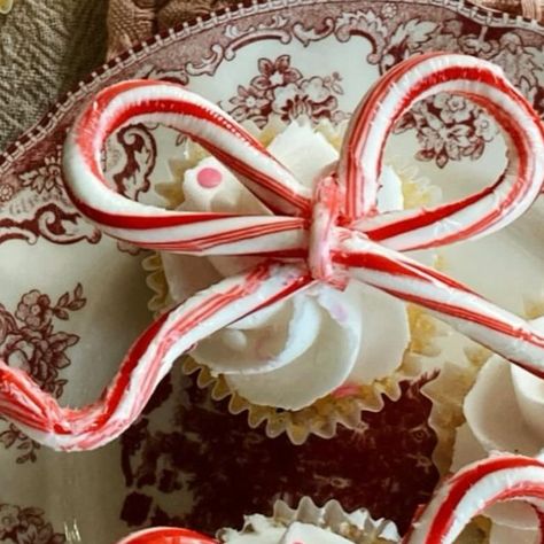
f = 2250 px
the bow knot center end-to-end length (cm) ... 2.1
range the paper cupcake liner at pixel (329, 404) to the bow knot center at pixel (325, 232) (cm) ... 7.5
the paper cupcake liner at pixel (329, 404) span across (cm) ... 6.8
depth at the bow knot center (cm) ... 44.6
